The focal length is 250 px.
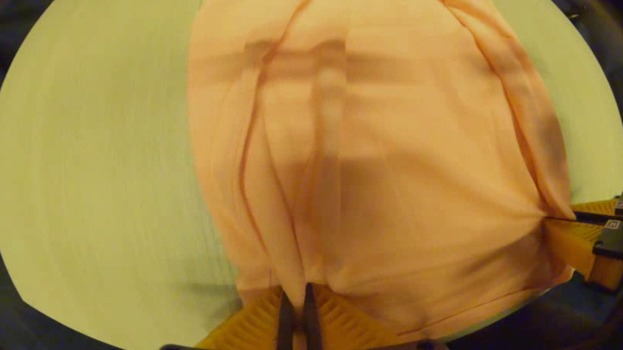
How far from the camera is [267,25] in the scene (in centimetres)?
11.3

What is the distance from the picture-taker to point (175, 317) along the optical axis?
122mm

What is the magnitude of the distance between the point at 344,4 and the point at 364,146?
10.5 cm

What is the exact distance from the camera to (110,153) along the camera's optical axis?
12.3cm

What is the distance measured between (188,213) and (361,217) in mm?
92

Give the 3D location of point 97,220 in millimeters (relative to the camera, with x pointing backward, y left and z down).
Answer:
(-121, 148, 36)

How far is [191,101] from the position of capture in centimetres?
11.9

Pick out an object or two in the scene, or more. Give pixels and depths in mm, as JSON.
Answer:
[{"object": "orange shirt", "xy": [374, 126], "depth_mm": 114}, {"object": "pale wooden table", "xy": [111, 149], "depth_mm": 123}]

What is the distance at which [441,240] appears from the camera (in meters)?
0.115

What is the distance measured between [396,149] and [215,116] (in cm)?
9.1

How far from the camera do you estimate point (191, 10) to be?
126 millimetres

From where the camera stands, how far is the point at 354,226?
115mm

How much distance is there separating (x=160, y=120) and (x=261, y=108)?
0.066m

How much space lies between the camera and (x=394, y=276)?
11.4 centimetres

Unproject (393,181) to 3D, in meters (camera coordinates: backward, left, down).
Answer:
(-0.115, -0.039, 0.004)
